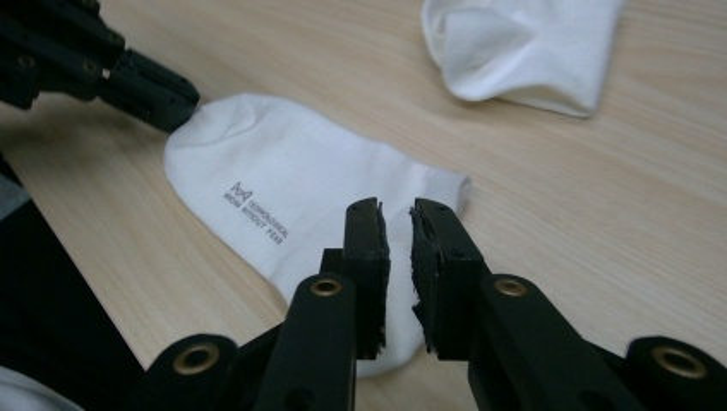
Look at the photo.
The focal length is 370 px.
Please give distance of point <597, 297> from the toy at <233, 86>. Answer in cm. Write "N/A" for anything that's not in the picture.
N/A
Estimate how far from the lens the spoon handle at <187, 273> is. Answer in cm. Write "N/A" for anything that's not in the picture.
N/A
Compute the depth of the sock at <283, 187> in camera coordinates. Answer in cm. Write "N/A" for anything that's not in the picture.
Roughly 18.2 centimetres.
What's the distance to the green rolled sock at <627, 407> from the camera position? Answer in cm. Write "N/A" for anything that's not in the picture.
N/A
